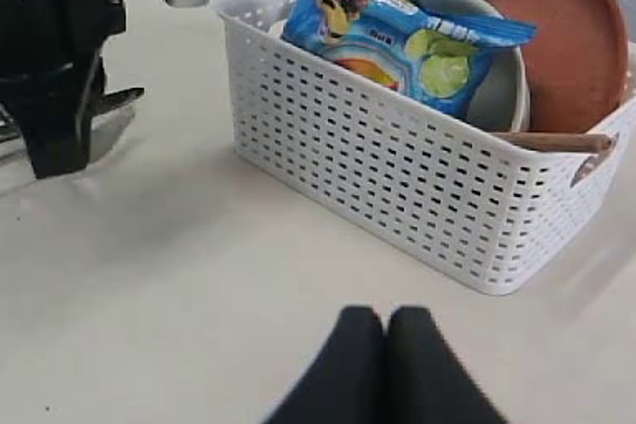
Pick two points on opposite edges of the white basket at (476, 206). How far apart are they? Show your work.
Real size ~ 21.7 cm
Edges: (232, 101), (610, 183)
Apparent size = sqrt((610 - 232)**2 + (183 - 101)**2) = 387 px
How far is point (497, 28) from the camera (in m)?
0.382
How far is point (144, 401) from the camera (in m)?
0.336
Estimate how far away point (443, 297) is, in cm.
40.6
